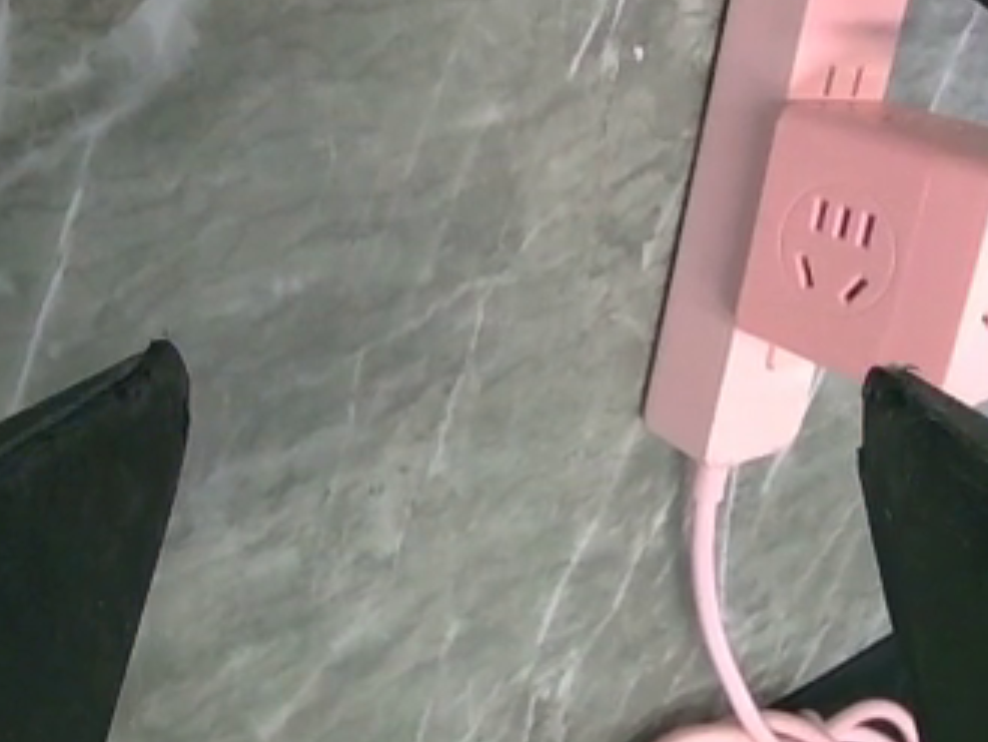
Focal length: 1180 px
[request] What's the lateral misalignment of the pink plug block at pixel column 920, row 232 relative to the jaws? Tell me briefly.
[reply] Roughly 8.3 cm to the right.
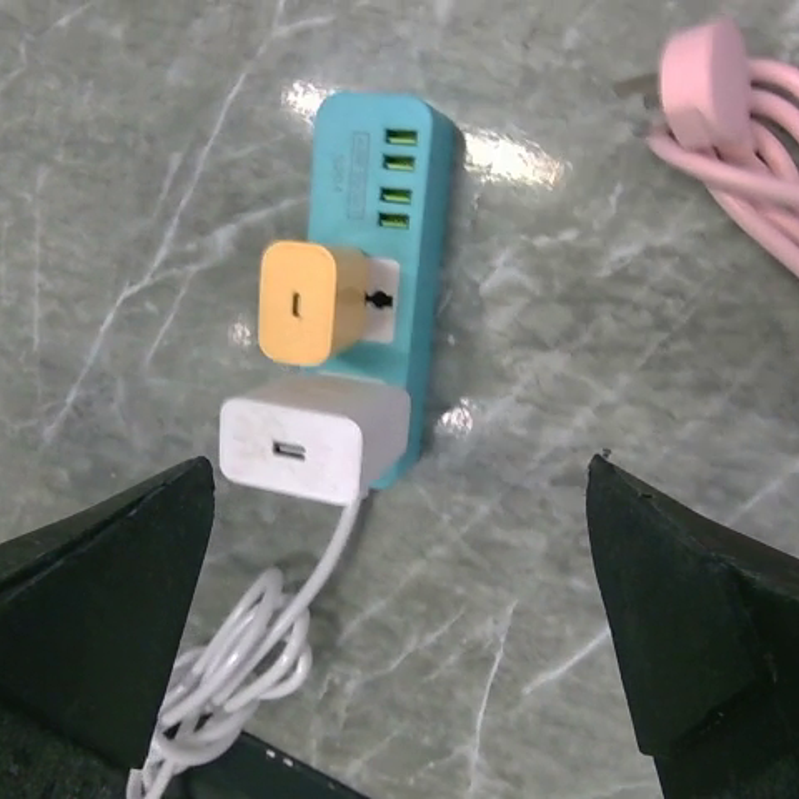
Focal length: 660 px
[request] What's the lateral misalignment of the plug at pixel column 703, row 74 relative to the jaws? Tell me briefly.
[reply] Roughly 8.9 cm to the right.
